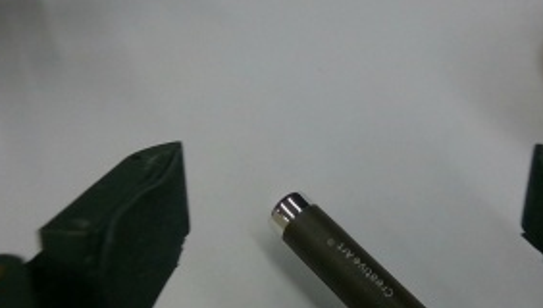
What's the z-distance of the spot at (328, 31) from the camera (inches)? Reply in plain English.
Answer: The spot at (328, 31) sits 9.9 in from the camera.
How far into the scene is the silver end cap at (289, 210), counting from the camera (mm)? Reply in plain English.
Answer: Relative to the camera, the silver end cap at (289, 210) sits at a depth of 158 mm.
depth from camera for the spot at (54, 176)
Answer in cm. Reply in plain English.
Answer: The spot at (54, 176) has a depth from the camera of 21.4 cm.
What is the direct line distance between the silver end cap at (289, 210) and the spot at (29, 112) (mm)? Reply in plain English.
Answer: Going straight from the silver end cap at (289, 210) to the spot at (29, 112) covers 168 mm.
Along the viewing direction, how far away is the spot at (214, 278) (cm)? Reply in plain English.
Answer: From where the picture was taken, the spot at (214, 278) is about 17.0 cm away.
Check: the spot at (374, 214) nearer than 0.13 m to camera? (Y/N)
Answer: N
